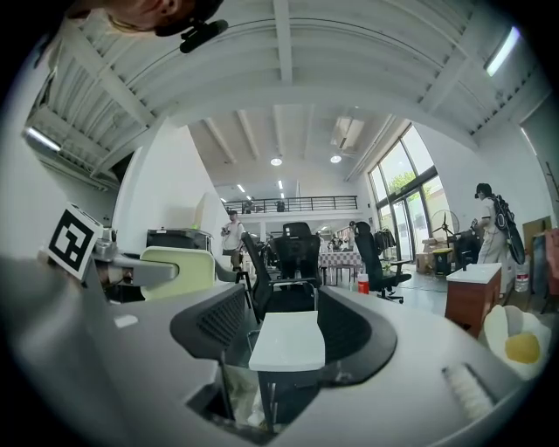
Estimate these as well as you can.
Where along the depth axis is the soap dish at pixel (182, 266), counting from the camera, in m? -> Approx. 0.179 metres.
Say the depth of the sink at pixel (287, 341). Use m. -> Approx. 0.410 metres.
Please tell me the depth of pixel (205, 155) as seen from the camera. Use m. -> Approx. 6.162 metres.
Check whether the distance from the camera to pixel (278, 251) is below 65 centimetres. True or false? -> False.
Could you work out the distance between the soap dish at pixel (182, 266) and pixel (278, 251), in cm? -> Approx. 127.5 centimetres.
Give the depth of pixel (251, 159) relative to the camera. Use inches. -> Approx. 274.5 inches.
